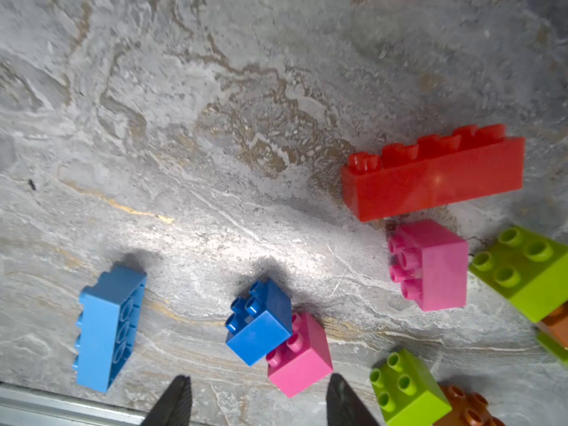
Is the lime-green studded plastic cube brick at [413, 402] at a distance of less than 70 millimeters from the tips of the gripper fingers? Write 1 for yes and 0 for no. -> 0
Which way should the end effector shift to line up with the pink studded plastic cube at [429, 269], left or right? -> Right.
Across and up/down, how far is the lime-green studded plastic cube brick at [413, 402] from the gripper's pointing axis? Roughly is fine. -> Right by 8 centimeters and down by 5 centimeters.
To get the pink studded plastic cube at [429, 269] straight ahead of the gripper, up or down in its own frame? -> Up.
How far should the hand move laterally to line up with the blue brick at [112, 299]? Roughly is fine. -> Left by 8 centimeters.
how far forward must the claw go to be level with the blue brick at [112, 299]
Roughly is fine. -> Around 5 centimeters.
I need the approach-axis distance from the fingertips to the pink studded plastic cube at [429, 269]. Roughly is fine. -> Around 4 centimeters.
